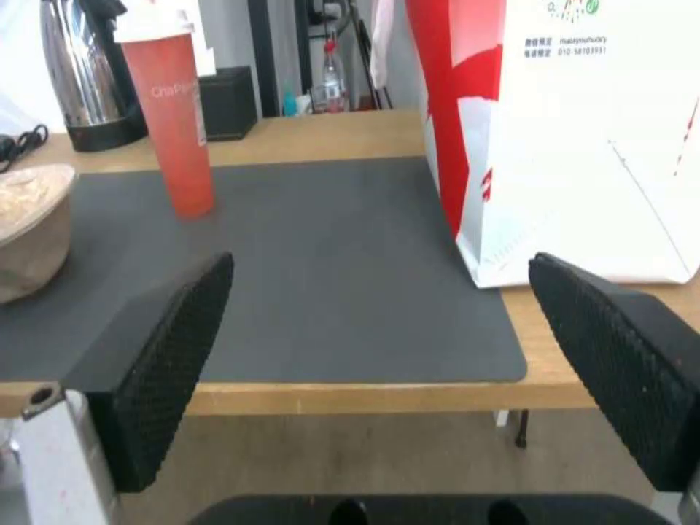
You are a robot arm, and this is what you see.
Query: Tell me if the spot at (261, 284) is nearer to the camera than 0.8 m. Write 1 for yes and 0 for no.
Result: 1
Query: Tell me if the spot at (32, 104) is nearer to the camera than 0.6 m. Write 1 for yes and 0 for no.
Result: 0
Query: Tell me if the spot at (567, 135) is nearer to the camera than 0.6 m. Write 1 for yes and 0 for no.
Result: 1
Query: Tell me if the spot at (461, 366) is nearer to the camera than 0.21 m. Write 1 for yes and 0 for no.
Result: 0
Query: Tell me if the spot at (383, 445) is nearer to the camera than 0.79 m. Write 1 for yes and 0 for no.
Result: 0
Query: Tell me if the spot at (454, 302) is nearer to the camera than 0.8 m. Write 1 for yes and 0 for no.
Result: 1
